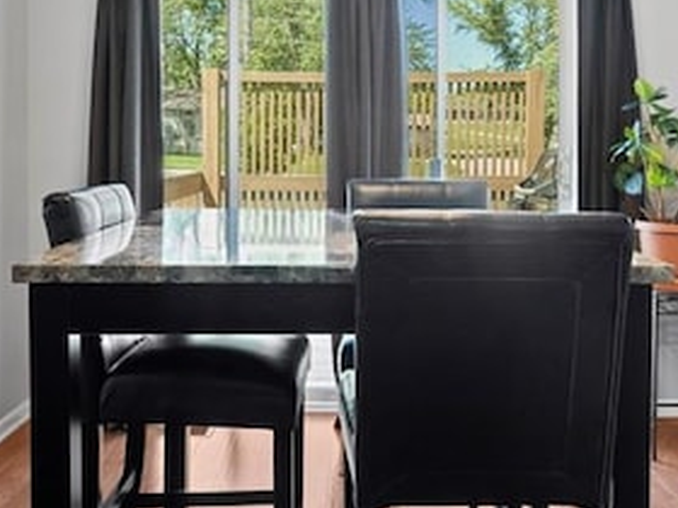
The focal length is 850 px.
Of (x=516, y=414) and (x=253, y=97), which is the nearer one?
(x=516, y=414)

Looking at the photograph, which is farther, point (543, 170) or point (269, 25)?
point (269, 25)

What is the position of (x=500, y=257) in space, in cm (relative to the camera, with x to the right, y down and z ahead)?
(26, 0, 138)

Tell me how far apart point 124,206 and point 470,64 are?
193 cm

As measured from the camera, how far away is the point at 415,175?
12.7 feet

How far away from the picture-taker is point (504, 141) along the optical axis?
12.8 feet

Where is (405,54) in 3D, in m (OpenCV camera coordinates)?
(0.30, -0.89, 3.67)

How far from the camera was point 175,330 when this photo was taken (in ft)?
5.65

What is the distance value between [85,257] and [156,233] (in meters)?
0.45

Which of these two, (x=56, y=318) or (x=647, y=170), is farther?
(x=647, y=170)

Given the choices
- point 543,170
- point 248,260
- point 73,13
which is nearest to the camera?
point 248,260

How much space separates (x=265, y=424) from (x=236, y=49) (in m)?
2.37

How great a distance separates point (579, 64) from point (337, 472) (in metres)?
2.02

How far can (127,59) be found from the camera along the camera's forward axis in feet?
12.0

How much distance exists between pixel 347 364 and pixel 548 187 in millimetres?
982

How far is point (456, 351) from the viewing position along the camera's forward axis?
1459 mm

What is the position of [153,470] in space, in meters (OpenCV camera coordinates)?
(-0.67, 0.78, 3.23)

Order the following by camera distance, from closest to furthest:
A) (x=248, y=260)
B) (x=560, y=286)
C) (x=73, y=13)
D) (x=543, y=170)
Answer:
(x=560, y=286) < (x=248, y=260) < (x=543, y=170) < (x=73, y=13)

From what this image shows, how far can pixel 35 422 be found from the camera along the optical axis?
1.78 m

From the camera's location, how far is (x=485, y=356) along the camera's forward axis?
1.46 meters

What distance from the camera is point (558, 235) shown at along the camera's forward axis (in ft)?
4.49

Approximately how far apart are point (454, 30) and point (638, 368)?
98.3 inches

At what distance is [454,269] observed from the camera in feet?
4.57
